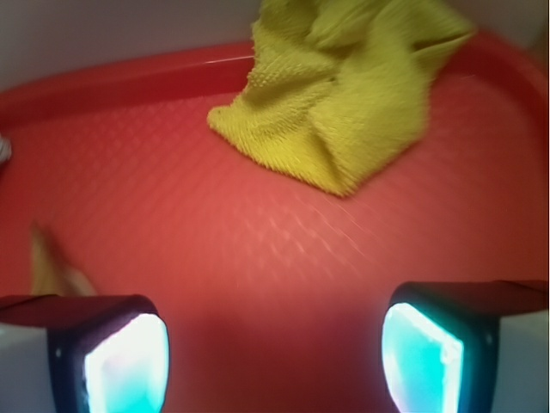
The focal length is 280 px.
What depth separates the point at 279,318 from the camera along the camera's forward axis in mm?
125

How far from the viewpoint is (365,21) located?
0.11 m

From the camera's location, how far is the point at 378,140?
0.12 m

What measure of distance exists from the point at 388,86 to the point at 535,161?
8.1cm

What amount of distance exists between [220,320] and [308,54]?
0.403 feet

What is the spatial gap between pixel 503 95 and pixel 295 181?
0.361 feet

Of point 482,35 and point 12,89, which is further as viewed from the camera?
point 12,89

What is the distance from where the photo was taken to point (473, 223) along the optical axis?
0.396ft

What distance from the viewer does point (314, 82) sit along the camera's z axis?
0.397ft

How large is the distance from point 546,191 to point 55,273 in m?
0.24

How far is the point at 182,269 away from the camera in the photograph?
0.14m

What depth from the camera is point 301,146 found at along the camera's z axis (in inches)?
5.14

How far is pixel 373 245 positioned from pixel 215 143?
91mm

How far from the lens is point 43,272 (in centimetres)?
14.1

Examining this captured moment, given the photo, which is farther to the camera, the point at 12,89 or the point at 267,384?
the point at 12,89

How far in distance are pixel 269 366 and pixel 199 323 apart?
0.120 feet

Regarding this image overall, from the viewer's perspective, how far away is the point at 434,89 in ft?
0.44

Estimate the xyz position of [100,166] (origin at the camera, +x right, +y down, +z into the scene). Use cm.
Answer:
(-8.8, -2.4, 15.2)

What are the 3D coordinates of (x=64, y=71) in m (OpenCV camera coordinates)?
(-0.117, -0.083, 0.159)

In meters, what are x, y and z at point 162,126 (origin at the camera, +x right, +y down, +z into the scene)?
(-0.053, -0.046, 0.151)
